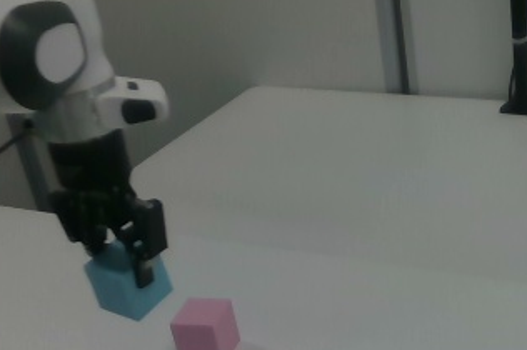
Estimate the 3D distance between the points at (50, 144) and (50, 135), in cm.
4.1
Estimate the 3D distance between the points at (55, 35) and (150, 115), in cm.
14.0
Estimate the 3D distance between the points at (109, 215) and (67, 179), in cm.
5.6
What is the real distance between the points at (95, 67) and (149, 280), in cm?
23.3
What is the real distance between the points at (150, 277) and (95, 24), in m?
0.27
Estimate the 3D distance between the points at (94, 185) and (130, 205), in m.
0.04
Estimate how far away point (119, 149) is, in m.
1.02
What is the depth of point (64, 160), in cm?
100.2
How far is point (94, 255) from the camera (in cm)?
110.2
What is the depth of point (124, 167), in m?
1.03
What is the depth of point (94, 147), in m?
1.00
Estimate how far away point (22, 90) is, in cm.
86.4
